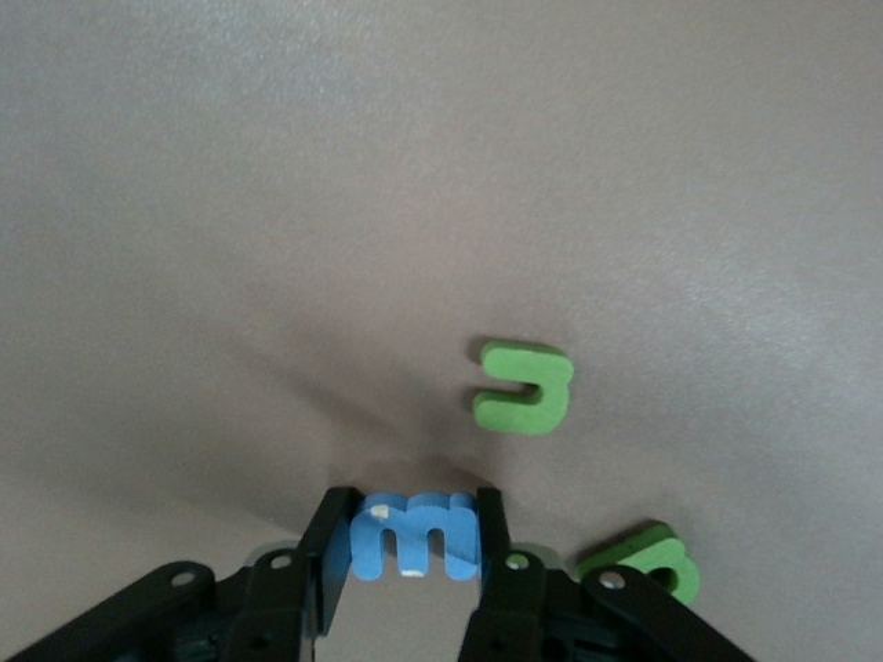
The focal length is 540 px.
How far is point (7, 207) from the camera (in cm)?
13.6
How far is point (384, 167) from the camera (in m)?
0.14
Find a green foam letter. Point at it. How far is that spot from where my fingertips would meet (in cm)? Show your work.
Where the fingertips would meet: pixel (412, 539), depth ≈ 16.4 cm
Green foam letter: pixel (552, 390), depth ≈ 14.1 cm
Ahead = object depth - fingertip depth = 14.1 - 16.4 = -2.3 cm
Right of the fingertips ≈ 3.8 cm
Down from the fingertips ≈ -4.8 cm
Total distance = sqrt(ahead^2 + right^2 + down^2) = sqrt((-2.3)^2 + 3.8^2 + (-4.8)^2) = 6.5 cm
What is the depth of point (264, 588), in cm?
10.6
